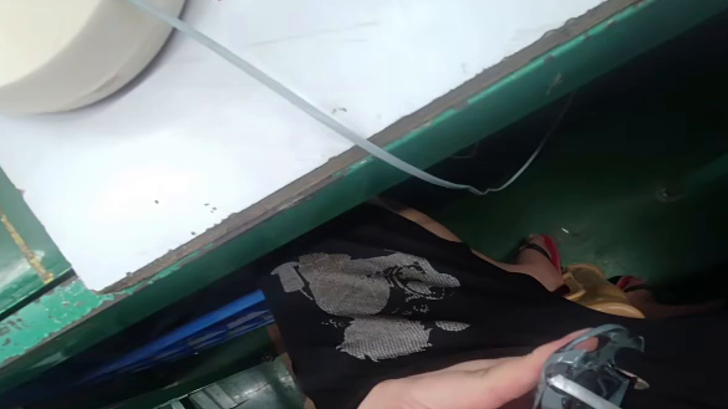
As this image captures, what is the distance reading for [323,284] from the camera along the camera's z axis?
1.266ft

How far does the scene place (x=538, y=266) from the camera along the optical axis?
25.22 inches

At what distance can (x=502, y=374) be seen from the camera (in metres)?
0.13

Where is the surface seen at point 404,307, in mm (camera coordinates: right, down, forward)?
(36, 124, 350)

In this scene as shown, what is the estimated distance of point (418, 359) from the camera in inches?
12.29

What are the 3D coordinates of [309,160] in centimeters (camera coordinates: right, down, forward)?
(-2.7, -2.8, 23.6)

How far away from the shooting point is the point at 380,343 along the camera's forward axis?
0.33 m

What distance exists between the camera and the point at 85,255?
0.28 meters

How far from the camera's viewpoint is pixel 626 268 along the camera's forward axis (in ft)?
2.57

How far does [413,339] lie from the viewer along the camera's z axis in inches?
12.56

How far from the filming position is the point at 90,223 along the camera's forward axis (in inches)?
11.28

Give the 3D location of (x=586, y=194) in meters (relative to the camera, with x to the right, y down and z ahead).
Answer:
(0.482, -0.036, 0.844)
